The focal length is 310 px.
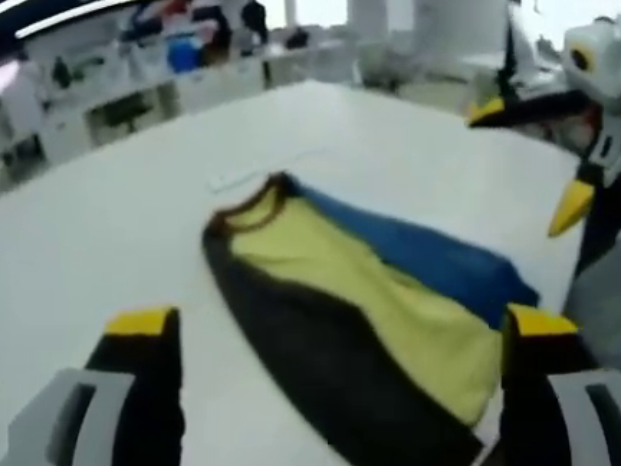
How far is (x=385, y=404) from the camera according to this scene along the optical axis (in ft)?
0.793

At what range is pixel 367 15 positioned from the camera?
369.5cm

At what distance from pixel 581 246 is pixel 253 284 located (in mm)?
497

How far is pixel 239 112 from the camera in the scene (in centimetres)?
95.7

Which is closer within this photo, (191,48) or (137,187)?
(137,187)

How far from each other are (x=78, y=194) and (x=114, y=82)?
173.9 centimetres

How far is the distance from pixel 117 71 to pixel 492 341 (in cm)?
251.5

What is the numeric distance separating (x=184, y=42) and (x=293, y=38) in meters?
1.240

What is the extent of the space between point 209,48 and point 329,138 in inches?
81.37

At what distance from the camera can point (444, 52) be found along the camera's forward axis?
4.116 meters

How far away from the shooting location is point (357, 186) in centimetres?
54.6

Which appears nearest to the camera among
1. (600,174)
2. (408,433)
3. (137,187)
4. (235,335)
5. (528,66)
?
(600,174)

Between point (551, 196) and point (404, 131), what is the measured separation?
41.3cm

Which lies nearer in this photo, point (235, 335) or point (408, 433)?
point (408, 433)

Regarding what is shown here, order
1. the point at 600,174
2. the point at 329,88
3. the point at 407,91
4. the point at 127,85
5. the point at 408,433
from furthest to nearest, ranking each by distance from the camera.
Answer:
1. the point at 407,91
2. the point at 127,85
3. the point at 329,88
4. the point at 408,433
5. the point at 600,174

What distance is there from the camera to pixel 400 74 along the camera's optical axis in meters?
3.084

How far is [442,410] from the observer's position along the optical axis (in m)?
0.220

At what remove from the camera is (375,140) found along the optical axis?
0.698 m

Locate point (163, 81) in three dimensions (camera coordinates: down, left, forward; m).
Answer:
(-1.104, 1.169, 1.944)

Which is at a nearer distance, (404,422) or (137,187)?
(404,422)

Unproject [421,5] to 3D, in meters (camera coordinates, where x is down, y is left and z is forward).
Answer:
(-3.815, -1.851, 3.864)

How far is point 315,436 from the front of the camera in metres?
0.230

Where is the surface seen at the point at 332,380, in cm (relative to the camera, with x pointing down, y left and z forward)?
(14.2, -1.8, 26.8)
